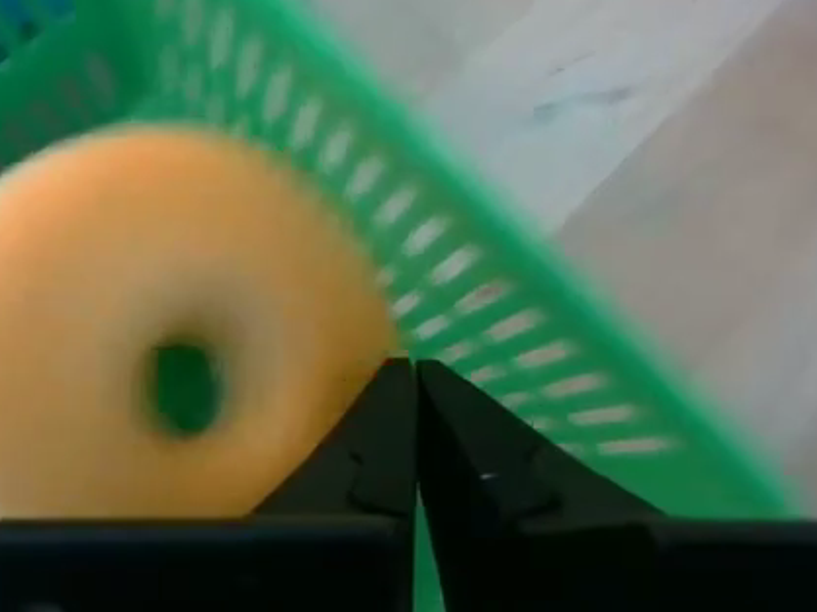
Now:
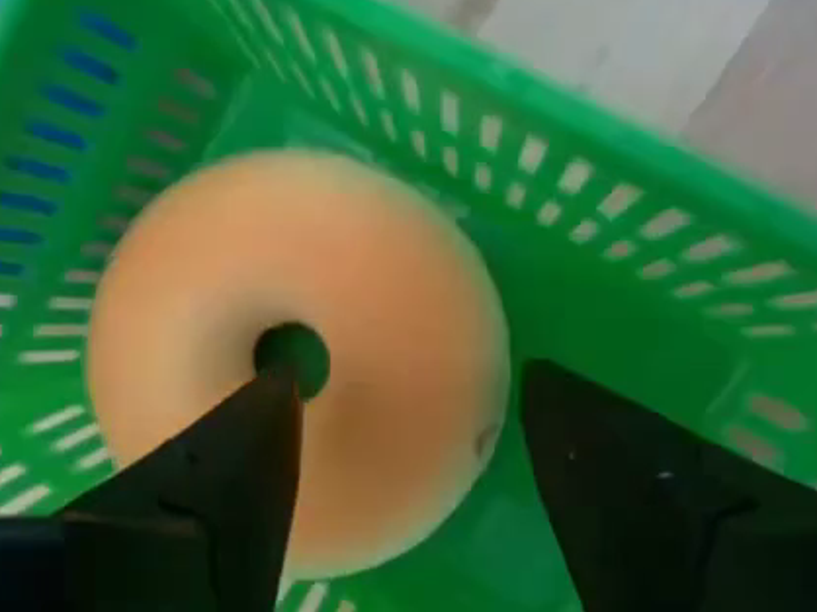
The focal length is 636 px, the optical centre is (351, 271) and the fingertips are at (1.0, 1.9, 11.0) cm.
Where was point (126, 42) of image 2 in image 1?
[59, 8]
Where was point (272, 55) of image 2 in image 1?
[197, 77]
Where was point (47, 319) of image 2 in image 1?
out of view
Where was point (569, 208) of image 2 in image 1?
[429, 300]
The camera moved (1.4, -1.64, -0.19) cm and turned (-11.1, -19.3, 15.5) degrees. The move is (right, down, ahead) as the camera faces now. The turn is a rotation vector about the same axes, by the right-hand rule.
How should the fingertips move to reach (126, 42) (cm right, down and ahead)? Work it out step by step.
Match in image 1: (59, 8)
Lens distortion: small
With the camera's turn undone = (59, 8) rotated by (11.1, 19.3, -15.5) degrees = (203, -49)
Parallax in y = -49 − 42 = -91 px
Pixels from centre = -49 − 271 = -320 px
Depth = (focal length × move down − pixels from centre × move ahead) / parallax = (636 × (-1.64) − (-320) × (-0.19)) / (-91) = (-1043.04 − 60.8) / (-91) = -1103.84 / (-91) = 12.1 cm
Right of the camera = (x − centre x) × depth / focal length = (126 − 351) × 12.1 / 636 = -4.3 cm
Down from the camera = (y − centre y) × depth / focal length = (42 − 271) × 12.1 / 636 = -4.4 cm
Offset = (right, down, depth) − fingertips = (-4.3, -4.4, 12.1) − (1.0, 1.9, 11.0) = (-5.3, -6.3, 1.1) cm
Would the fingertips close on that exact spot? no
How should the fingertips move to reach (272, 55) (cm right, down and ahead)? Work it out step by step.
Match in image 1: (197, 77)
Lens distortion: small
With the camera's turn undone = (197, 77) rotated by (11.1, 19.3, -15.5) degrees = (344, -34)
Parallax in y = -34 − 55 = -89 px
Pixels from centre = -34 − 271 = -305 px
Depth = (focal length × move down − pixels from centre × move ahead) / parallax = (636 × (-1.64) − (-305) × (-0.19)) / (-89) = (-1043.04 − 57.95) / (-89) = -1100.99 / (-89) = 12.4 cm
Right of the camera = (x − centre x) × depth / focal length = (272 − 351) × 12.4 / 636 = -1.5 cm
Down from the camera = (y − centre y) × depth / focal length = (55 − 271) × 12.4 / 636 = -4.2 cm
Offset = (right, down, depth) − fingertips = (-1.5, -4.2, 12.4) − (1.0, 1.9, 11.0) = (-2.5, -6.1, 1.4) cm
Would the fingertips close on that exact spot? no
